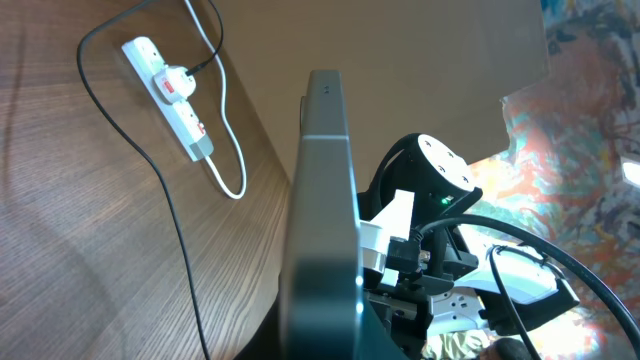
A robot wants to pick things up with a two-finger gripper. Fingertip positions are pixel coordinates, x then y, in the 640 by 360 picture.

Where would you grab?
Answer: [[181, 60], [200, 93]]

